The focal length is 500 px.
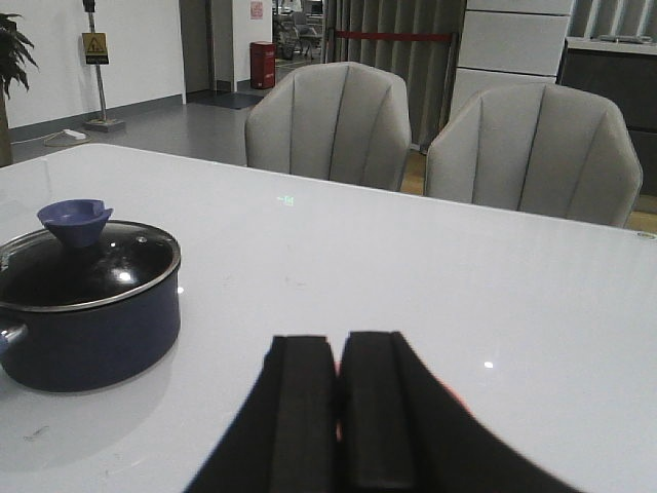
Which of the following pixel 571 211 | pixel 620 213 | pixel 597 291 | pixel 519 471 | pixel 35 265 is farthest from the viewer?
pixel 571 211

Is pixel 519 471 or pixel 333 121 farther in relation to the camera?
pixel 333 121

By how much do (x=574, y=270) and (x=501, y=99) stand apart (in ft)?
2.357

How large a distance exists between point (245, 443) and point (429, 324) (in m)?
0.510

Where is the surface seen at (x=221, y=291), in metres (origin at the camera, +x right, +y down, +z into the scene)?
(-0.124, 0.067, 0.602)

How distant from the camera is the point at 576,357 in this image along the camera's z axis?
520 millimetres

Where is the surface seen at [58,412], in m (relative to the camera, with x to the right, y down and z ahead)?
(-0.220, 0.146, 0.418)

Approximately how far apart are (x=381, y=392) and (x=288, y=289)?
52.5 cm

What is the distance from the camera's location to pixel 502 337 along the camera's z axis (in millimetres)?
546

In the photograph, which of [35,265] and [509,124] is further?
[509,124]

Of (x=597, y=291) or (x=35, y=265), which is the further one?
(x=597, y=291)

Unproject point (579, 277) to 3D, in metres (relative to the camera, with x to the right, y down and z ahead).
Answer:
(0.337, 0.057, 0.677)

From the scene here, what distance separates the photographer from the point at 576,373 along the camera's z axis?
0.498m

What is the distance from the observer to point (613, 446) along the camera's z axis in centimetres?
41.7

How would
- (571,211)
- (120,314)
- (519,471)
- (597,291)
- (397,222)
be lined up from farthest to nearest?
(571,211) > (397,222) > (597,291) > (120,314) > (519,471)

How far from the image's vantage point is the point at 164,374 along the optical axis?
466 millimetres

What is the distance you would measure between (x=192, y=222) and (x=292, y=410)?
2.381ft

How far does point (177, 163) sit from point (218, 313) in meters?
0.562

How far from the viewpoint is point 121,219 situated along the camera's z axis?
782mm

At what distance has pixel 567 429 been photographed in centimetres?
43.1

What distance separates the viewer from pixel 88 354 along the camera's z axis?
420mm

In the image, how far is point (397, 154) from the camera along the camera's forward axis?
4.289ft

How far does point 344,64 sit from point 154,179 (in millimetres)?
754
